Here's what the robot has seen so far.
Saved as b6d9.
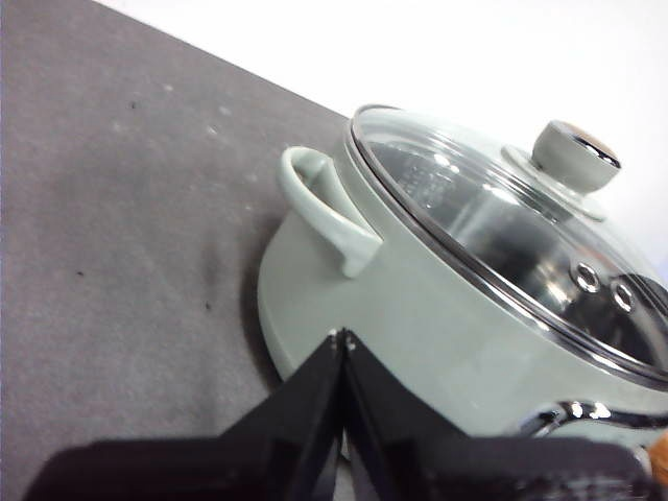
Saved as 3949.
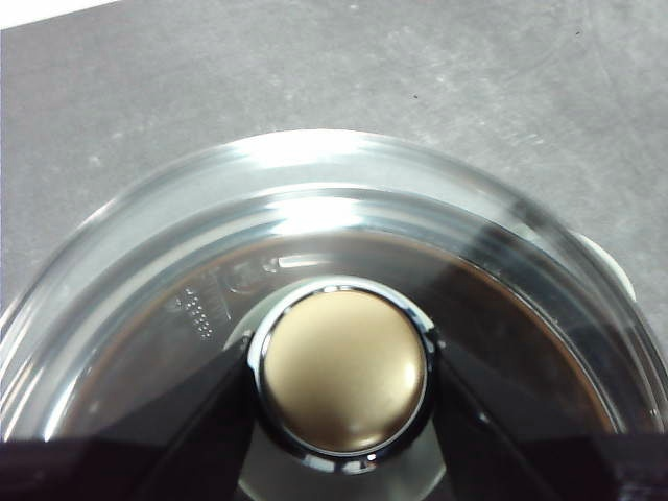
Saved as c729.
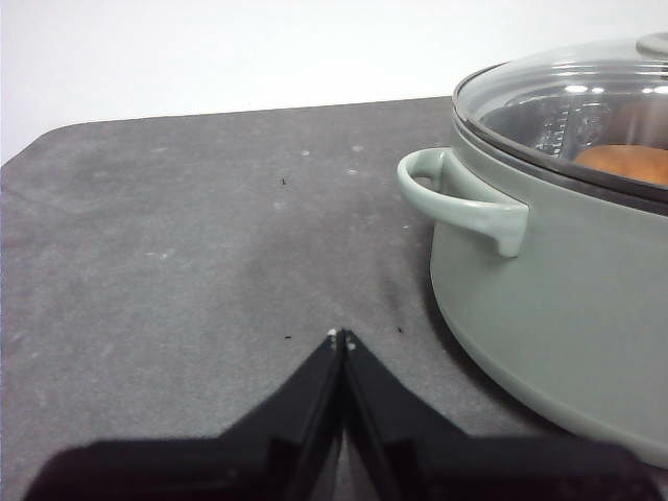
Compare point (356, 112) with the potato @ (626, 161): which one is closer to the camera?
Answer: potato @ (626, 161)
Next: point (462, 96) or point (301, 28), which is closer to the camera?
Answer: point (462, 96)
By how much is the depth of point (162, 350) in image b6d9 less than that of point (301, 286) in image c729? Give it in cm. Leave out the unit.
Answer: 9.7
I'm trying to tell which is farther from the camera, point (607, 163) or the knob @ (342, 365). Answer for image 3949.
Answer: point (607, 163)
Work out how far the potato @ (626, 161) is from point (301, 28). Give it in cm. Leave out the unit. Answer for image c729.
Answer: 54.3
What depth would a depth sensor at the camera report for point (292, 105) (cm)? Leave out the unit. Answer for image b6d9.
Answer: 67.2
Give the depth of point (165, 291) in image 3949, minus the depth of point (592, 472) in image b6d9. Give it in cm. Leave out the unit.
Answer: 11.2
